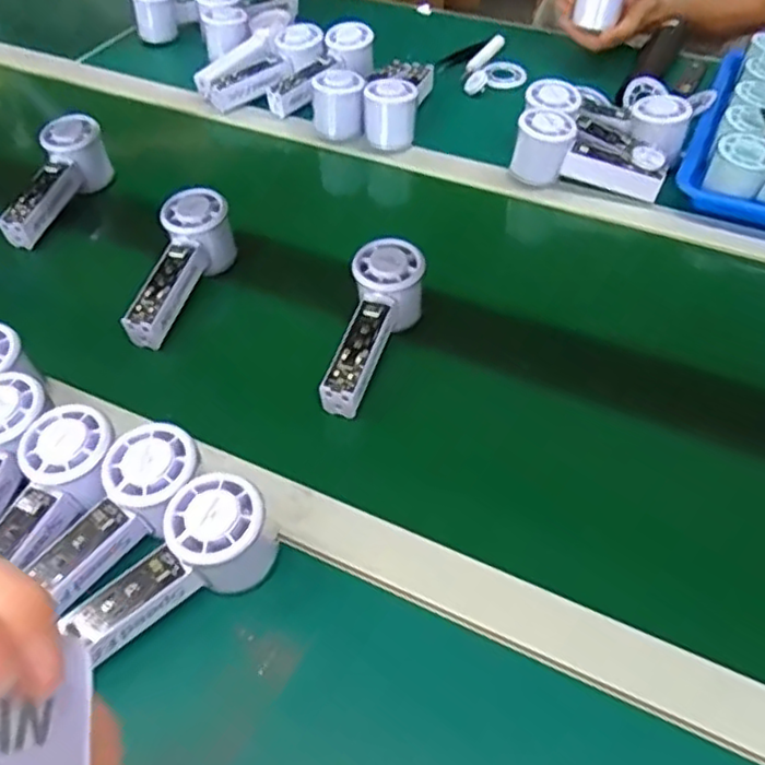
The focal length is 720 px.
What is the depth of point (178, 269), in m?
0.599
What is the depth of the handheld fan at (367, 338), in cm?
57.3
